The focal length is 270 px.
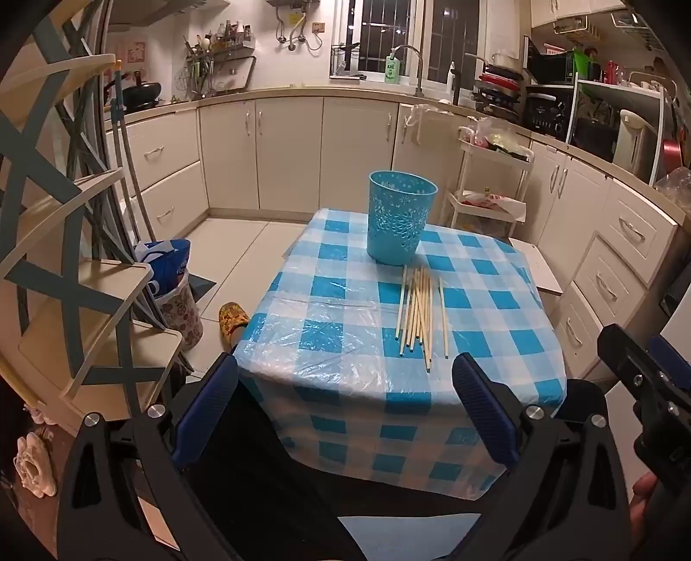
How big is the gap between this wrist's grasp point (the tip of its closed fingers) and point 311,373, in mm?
201

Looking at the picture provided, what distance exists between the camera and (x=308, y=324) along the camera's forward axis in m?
0.376

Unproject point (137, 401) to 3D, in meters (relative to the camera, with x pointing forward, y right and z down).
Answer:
(0.284, -0.316, 0.184)

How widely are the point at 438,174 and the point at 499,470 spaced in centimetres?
128.3

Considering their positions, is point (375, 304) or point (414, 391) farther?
point (375, 304)

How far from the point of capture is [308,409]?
33.5 cm

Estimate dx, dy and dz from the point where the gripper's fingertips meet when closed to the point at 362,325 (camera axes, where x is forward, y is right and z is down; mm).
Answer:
(256, 27, 31)

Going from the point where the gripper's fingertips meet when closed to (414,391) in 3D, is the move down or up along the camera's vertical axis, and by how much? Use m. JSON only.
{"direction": "down", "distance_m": 0.101}

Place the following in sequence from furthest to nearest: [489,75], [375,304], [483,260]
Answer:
[489,75] > [483,260] > [375,304]

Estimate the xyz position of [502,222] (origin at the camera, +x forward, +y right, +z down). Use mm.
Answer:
(1234, 861, -315)

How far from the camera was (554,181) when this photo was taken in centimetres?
86.5

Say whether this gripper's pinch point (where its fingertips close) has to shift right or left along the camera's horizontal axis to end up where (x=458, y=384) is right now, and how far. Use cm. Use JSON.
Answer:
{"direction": "right", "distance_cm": 5.0}

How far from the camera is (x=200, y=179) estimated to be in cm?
136.6

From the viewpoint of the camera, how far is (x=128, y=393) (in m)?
0.266

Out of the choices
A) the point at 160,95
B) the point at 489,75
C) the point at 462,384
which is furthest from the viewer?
the point at 160,95

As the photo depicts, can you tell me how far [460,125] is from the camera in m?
1.026

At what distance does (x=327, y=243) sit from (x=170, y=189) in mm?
1098

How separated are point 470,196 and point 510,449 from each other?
4.080 ft

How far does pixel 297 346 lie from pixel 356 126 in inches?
47.05

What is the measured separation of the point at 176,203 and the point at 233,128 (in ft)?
1.692

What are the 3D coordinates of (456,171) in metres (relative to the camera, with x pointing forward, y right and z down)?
(1.194, 0.577, -0.561)

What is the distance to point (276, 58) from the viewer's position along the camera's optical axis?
1.323 metres

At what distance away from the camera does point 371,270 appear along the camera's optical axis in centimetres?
49.8

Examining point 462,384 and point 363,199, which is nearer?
point 462,384

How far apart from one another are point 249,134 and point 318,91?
44.0 cm

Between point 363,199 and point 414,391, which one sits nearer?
point 414,391

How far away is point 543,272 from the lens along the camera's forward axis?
0.859 meters
